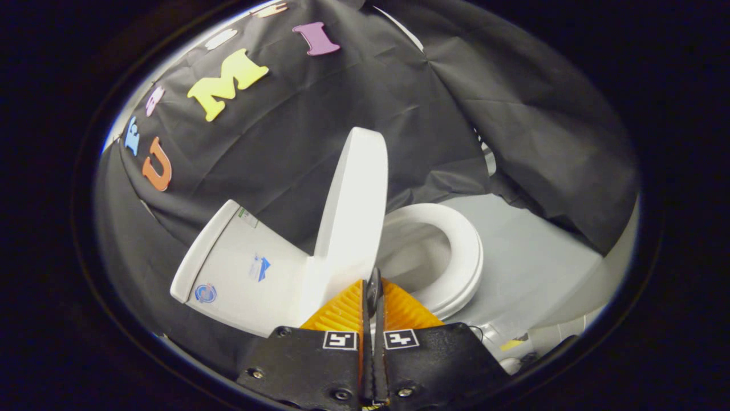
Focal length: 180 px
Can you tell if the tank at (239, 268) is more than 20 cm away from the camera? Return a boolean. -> true
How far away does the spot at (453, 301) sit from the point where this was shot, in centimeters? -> about 26 cm
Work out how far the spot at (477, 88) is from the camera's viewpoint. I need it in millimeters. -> about 453 mm
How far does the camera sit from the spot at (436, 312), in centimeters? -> about 26 cm
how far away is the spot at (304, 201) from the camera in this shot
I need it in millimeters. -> about 1011 mm
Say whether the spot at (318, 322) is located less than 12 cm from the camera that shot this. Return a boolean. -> true
